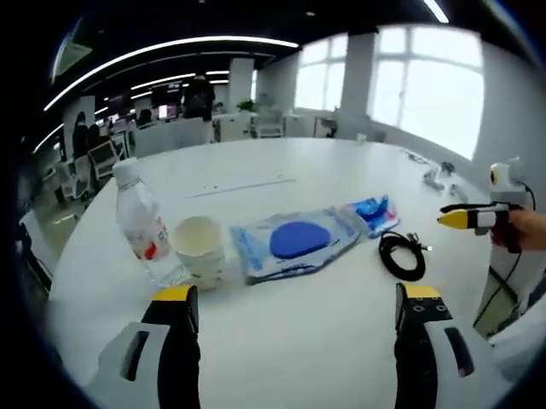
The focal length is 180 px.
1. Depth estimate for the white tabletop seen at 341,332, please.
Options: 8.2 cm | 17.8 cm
17.8 cm
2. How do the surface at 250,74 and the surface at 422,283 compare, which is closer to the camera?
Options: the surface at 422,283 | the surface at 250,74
the surface at 422,283
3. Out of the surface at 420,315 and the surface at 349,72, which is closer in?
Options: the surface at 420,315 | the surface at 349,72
the surface at 420,315
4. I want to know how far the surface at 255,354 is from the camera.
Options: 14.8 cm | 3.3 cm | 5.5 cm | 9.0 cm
14.8 cm
